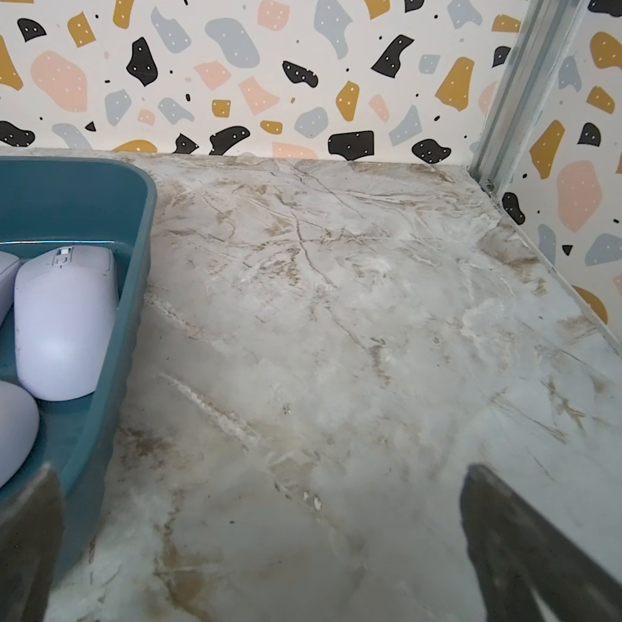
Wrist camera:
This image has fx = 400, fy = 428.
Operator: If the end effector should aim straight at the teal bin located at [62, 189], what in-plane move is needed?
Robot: left: 0.147 m; up: 0.000 m
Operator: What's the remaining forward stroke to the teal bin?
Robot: ~0.215 m
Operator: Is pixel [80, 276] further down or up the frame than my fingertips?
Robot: up
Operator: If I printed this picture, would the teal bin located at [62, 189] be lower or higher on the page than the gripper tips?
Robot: higher
